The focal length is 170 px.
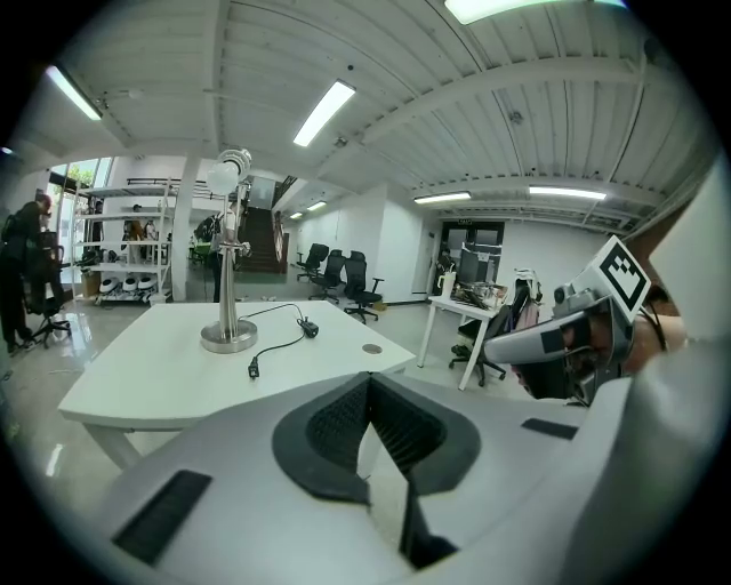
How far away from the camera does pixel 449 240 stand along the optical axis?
4818 mm

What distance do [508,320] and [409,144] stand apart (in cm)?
265.2

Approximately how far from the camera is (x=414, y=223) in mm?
4048

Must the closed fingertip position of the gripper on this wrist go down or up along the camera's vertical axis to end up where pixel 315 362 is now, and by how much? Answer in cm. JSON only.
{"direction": "down", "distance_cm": 11.6}

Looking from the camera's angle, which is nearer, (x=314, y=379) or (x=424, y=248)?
(x=314, y=379)

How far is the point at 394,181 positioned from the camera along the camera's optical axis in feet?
11.01

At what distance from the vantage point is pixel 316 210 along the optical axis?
5615 millimetres

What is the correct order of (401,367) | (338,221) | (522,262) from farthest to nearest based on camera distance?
(338,221), (522,262), (401,367)

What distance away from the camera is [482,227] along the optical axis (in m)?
4.05

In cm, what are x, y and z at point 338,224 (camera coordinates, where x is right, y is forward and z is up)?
(-76.6, 464.7, 185.7)

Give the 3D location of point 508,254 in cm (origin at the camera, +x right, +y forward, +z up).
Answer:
(357.8, 354.4, 90.4)

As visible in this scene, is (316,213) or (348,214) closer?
(348,214)

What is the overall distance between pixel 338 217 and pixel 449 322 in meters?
3.95

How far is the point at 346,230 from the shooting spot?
4383mm

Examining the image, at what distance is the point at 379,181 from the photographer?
344.5cm

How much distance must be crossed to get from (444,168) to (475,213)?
6.495 ft

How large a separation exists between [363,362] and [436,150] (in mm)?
3036

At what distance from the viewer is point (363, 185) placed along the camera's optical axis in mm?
3759

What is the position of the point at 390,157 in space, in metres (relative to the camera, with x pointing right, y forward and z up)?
(0.410, 2.481, 2.261)

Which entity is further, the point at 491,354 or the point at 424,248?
the point at 424,248

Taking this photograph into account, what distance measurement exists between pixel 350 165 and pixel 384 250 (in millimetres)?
1875

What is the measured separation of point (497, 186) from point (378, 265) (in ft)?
8.95

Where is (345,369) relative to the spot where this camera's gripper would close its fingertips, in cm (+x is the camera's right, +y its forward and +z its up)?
(-5.4, 26.1, -12.8)

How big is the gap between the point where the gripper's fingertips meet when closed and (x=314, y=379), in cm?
26.8

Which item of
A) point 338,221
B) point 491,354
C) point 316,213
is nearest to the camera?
point 491,354

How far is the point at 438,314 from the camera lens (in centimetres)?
373.3

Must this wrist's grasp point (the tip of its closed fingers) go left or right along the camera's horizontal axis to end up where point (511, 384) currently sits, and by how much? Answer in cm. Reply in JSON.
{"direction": "right", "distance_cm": 157.8}
